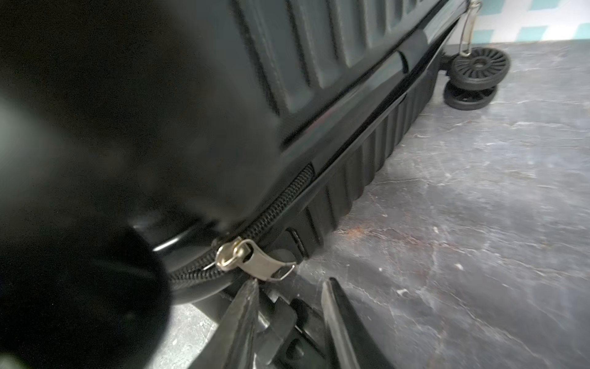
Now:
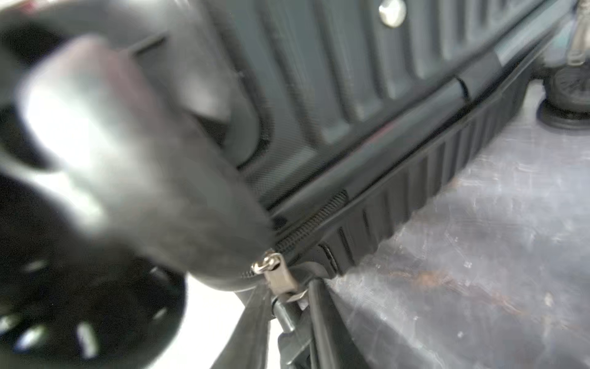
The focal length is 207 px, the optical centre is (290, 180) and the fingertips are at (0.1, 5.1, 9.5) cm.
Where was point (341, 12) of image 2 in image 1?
out of view
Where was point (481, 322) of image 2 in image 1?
[395, 256]
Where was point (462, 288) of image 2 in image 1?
[381, 232]
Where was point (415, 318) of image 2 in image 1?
[348, 264]
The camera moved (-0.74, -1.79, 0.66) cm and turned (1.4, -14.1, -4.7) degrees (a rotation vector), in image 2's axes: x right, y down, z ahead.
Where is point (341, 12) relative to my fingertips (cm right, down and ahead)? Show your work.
Same point in image 1: out of view, so can't triangulate
Depth by eye ~ 7.6 cm
Right of the camera ~ 1.9 cm
Down from the camera ~ -5.7 cm
Offset = (right, down, depth) - fingertips = (1.9, -5.7, 7.6) - (0.1, 5.1, 9.5) = (1.8, -10.8, -1.9) cm
Between the fingers? no
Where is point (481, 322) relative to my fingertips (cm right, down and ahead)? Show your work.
Same point in image 1: (395, 256)
Lens distortion: small
With the camera's turn undone = (395, 256) rotated by (-1.4, 14.1, 4.7) degrees = (463, 288)
Shift in y = 288 - 322 = -34 px
Pixels from centre = 288 - 180 = 108 px
Depth = (focal length * move down - pixels from centre * move ahead) / shift = (207 * (-1.79) - 108 * 0.66) / (-34) = (-370.53 - 71.28) / (-34) = -441.81 / (-34) = 13.0 cm
Right of the camera ~ 12.1 cm
Down from the camera ~ 8.4 cm
Offset = (right, down, depth) - fingertips = (12.1, 8.4, 13.0) - (0.1, 5.1, 9.5) = (12.0, 3.3, 3.5) cm
Between the fingers? no
